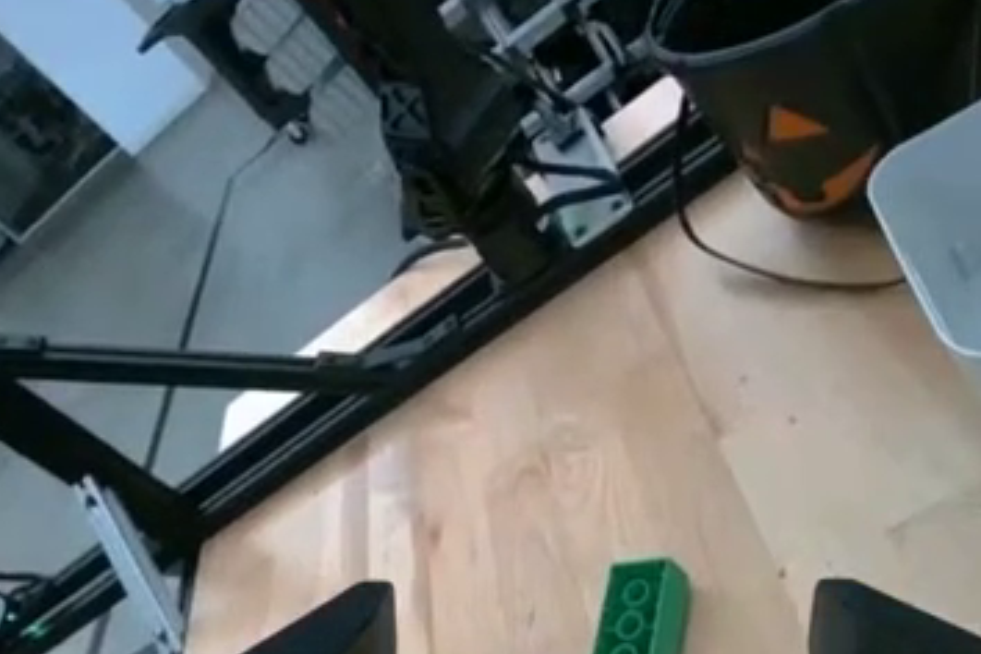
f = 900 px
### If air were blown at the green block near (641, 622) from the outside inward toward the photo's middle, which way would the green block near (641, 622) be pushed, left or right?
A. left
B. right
A

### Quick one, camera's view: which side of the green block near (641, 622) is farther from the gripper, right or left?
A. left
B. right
B

